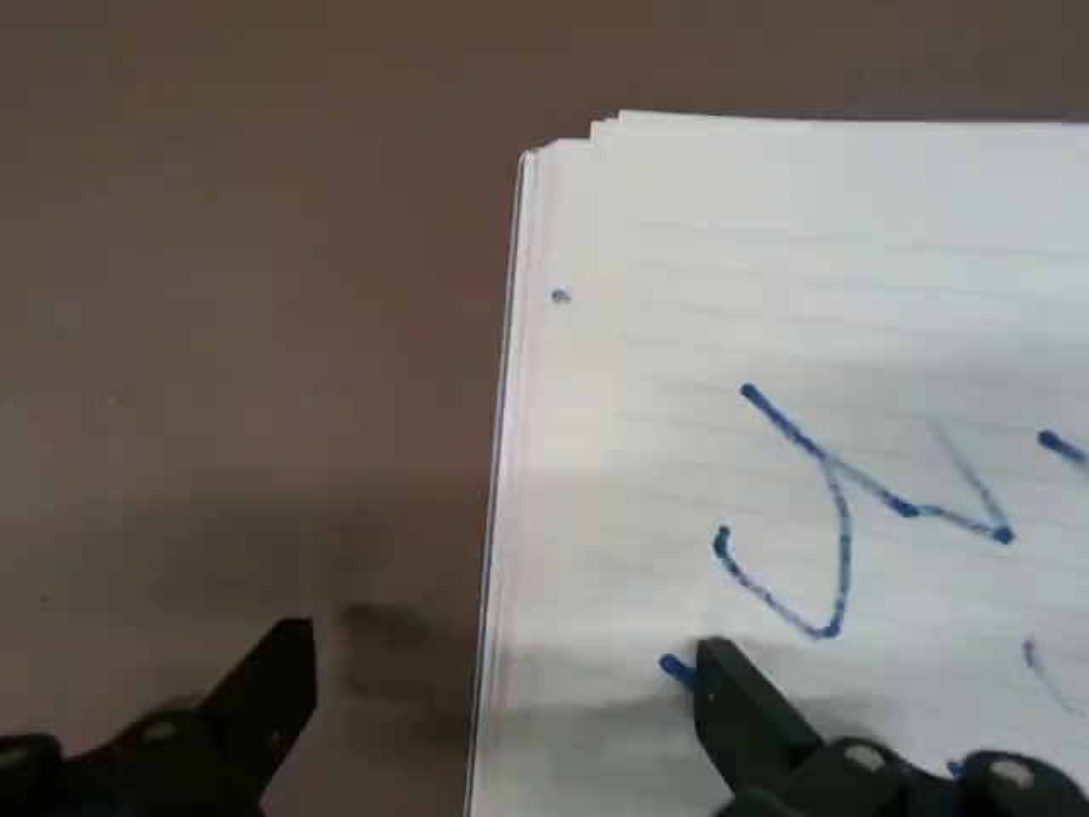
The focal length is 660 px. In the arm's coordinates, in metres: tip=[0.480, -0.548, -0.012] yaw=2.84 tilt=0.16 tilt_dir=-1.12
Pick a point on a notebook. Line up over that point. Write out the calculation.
Notebook: at (792, 434)
Where the gripper would land: (512, 631)
Offset right in the picture ≈ 0.060 m
Offset up in the picture ≈ 0.048 m
Picture right, in the arm's axes = (cos(yaw), sin(yaw)) = (cos(2.84), sin(2.84)) = (-0.955, 0.297)
Picture up, in the arm's axes = (-sin(yaw), cos(yaw)) = (-0.297, -0.955)
Move = offset right × picture right + offset up × picture up = 0.060 × (-0.955, 0.297) + 0.048 × (-0.297, -0.955) = (-0.072, -0.028) m
New position = tip + move = (0.480, -0.548) + (-0.072, -0.028) = (0.408, -0.576) m
Length of the move = √((-0.072)² + (-0.028)²) = 0.077 m
Already lined up (within 0.02 m)? 0.077 ≥ 0.02, so no
